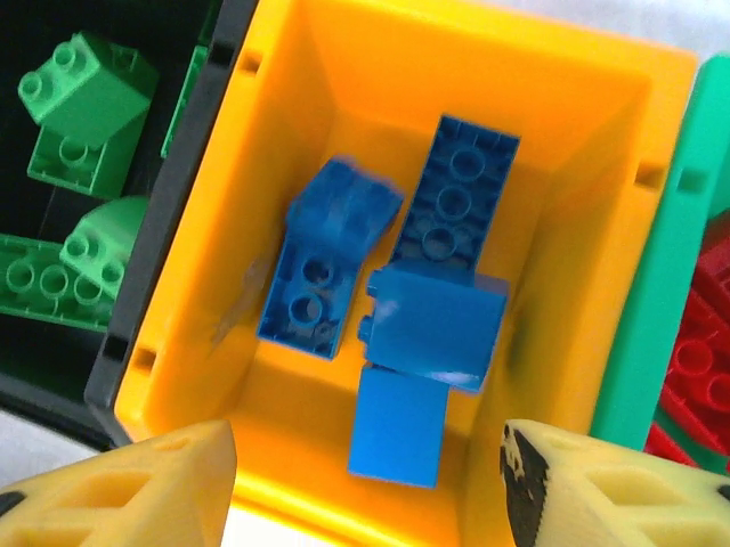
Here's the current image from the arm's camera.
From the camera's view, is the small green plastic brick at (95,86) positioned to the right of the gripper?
no
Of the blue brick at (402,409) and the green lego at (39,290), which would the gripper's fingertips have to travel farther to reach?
the green lego
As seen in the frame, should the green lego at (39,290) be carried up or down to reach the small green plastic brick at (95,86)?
up
